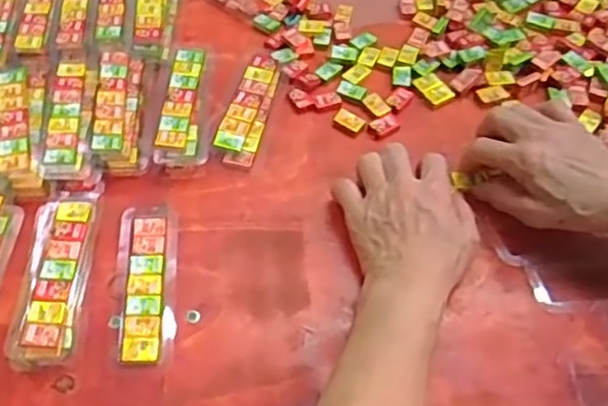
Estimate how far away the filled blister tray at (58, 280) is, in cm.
50.6
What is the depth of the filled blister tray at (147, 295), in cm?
50.9
